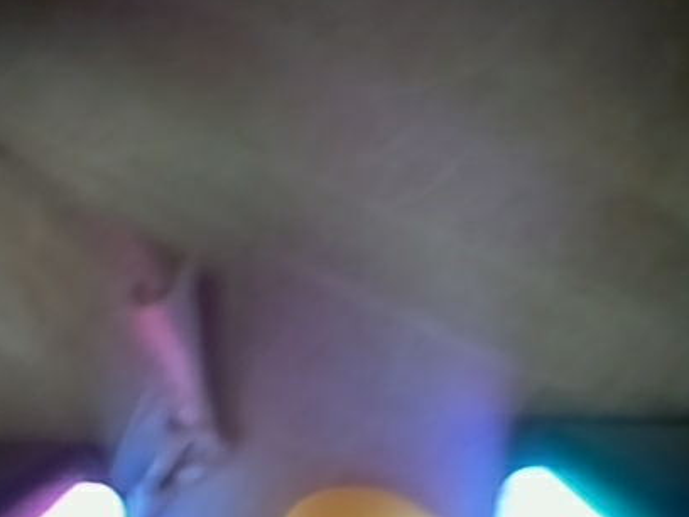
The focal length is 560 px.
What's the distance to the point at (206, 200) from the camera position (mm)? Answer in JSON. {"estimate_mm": 61}
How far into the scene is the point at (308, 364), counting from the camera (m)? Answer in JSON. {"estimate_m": 0.062}
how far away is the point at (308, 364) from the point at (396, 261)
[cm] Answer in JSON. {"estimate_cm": 1.5}
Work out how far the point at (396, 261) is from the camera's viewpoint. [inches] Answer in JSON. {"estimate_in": 2.5}
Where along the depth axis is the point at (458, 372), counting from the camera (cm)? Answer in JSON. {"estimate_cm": 6.4}
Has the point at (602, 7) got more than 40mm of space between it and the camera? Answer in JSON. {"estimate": true}
